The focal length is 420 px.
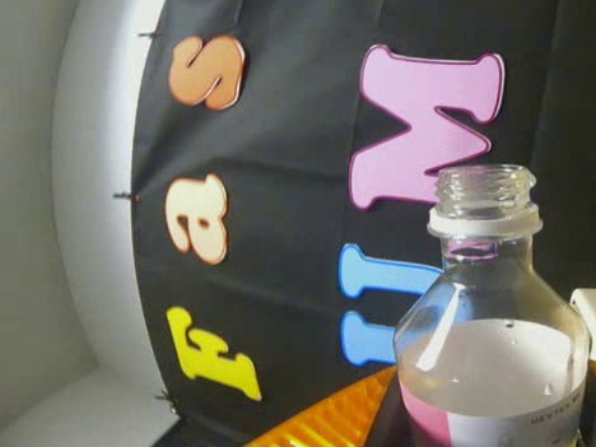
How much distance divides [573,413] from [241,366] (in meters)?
1.148

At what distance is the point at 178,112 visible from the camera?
1.065m

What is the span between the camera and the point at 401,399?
0.124 m

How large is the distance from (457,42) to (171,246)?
3.062 ft

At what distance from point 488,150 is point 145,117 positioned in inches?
37.38

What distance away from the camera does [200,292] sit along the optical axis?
1140mm

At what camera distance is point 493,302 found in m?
0.101

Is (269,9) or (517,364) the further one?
(269,9)

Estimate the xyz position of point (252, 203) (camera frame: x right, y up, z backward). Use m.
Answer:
(-0.108, 0.051, -0.979)

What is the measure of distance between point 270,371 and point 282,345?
0.121 m

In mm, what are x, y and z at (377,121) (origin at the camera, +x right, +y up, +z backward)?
(148, 228, -790)

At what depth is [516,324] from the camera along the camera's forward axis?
0.096 m

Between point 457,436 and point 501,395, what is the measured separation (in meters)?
0.022

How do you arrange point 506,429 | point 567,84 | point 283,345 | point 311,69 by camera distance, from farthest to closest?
1. point 283,345
2. point 311,69
3. point 567,84
4. point 506,429

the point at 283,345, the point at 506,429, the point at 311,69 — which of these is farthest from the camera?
the point at 283,345

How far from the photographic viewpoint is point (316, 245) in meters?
0.915

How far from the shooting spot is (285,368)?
1058 millimetres

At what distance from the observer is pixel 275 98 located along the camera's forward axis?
35.59 inches

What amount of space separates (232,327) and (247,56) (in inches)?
30.22

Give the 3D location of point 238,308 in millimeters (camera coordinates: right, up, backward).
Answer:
(-170, -246, -1080)

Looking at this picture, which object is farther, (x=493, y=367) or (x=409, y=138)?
(x=409, y=138)

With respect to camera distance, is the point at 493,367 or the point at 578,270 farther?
the point at 578,270

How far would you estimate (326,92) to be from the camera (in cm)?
83.9
